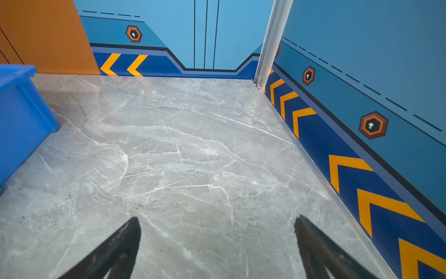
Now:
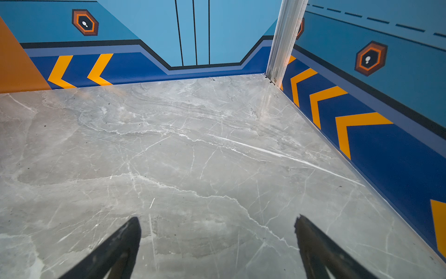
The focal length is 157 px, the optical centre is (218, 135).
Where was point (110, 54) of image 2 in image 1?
[145, 55]
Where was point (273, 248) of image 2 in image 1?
[238, 162]
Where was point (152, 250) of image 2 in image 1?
[179, 156]
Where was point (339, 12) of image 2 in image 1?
[296, 45]
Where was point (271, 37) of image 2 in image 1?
[258, 54]
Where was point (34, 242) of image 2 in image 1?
[121, 147]
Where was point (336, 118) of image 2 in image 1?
[293, 112]
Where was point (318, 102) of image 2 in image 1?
[284, 101]
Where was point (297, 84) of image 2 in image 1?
[274, 89]
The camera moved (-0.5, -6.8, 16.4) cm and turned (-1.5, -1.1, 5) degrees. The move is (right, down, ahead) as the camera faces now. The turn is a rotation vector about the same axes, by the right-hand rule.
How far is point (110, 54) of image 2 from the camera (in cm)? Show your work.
In image 1: (145, 55)
Lens distortion: small, but non-square pixels can throw off triangulation
Depth ≈ 36.8 cm
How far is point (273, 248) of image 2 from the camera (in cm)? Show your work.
In image 1: (238, 162)
Lens distortion: small, but non-square pixels can throw off triangulation
Depth ≈ 15.9 cm
